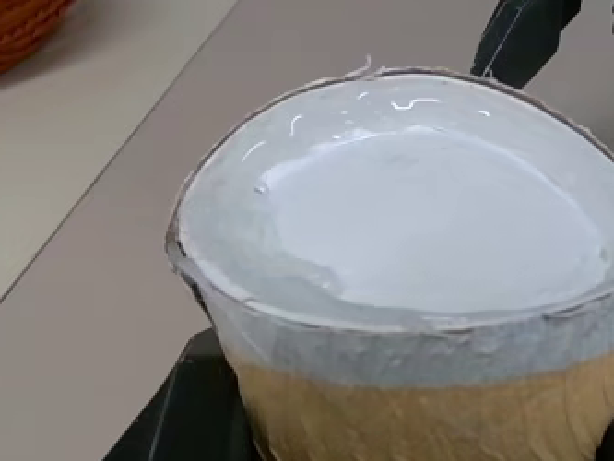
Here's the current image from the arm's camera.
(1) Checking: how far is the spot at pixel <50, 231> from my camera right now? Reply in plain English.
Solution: It's 346 millimetres away.
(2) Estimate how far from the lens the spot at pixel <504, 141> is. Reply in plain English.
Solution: That's 84 millimetres.
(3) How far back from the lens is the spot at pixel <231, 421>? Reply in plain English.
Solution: The spot at pixel <231, 421> sits about 69 millimetres away.
